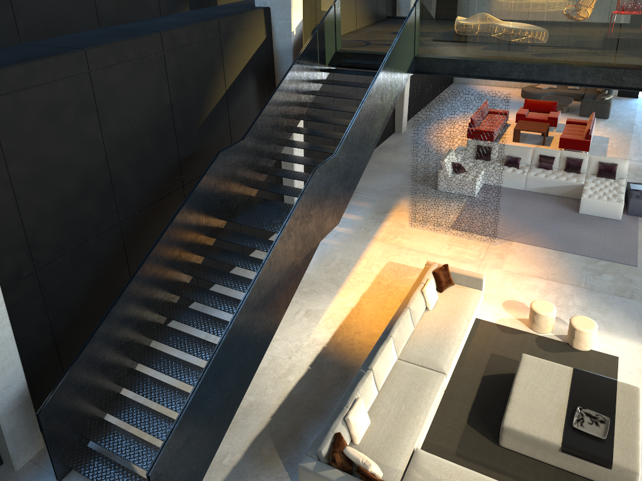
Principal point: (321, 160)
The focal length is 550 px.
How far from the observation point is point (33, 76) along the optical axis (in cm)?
663

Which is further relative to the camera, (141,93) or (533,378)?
(141,93)

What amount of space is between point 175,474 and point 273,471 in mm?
1367

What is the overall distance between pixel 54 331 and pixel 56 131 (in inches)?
108

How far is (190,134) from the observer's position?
9289mm

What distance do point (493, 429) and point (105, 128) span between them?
663 centimetres

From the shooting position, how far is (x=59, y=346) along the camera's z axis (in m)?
7.55

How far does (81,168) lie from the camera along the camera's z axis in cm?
744

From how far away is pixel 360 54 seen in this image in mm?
11472

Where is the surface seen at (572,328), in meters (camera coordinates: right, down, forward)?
(3.88, 2.61, 8.51)

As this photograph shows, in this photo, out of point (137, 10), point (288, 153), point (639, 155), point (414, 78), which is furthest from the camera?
point (414, 78)

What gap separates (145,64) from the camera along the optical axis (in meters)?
8.16

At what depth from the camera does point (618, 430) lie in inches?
263

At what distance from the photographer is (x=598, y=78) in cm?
949

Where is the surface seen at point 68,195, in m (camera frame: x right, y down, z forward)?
(-3.36, 0.46, 7.32)

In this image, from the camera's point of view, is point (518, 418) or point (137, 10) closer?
point (518, 418)

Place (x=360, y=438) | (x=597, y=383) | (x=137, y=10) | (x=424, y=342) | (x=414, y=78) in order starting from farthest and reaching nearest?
(x=414, y=78), (x=137, y=10), (x=424, y=342), (x=597, y=383), (x=360, y=438)

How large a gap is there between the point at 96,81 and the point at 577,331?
7.94 m

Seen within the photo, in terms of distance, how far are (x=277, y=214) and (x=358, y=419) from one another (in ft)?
11.3

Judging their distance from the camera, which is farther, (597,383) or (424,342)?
(424,342)

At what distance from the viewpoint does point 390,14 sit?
3061 cm

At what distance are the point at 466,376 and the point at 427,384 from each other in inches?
36.8

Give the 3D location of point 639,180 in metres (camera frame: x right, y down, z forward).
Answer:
(8.12, 0.52, 14.05)
